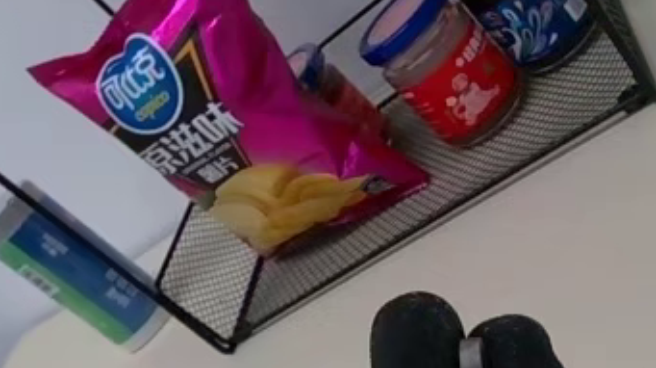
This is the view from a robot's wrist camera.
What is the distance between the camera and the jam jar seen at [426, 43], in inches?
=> Roughly 15.4in.
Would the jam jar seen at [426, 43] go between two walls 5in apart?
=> yep
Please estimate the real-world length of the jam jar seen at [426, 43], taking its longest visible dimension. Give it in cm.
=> Looks like 8.8cm.
